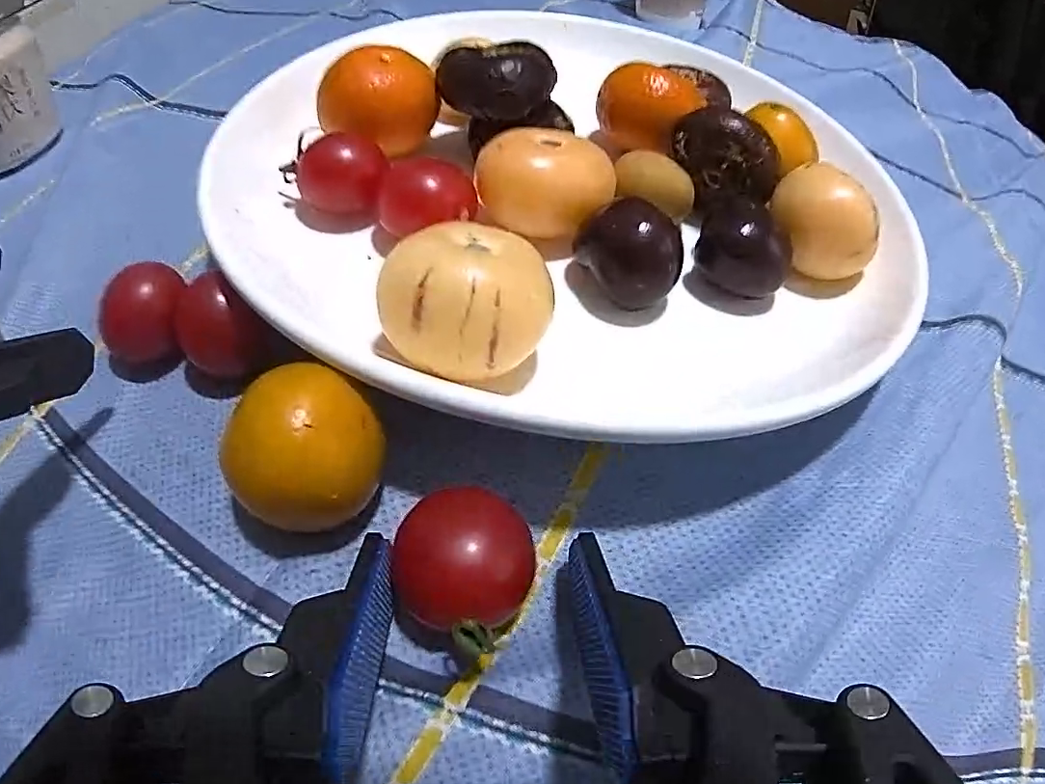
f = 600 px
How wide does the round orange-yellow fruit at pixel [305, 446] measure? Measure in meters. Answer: 0.035 m
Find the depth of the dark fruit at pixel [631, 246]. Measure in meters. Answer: 0.155 m
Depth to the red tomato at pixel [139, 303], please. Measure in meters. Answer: 0.147 m
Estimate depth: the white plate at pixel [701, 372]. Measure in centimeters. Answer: 15.8 cm
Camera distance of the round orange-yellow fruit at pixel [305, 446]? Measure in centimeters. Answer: 11.4 cm
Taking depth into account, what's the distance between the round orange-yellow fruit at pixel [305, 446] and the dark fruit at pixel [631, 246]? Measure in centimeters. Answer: 10.0 cm
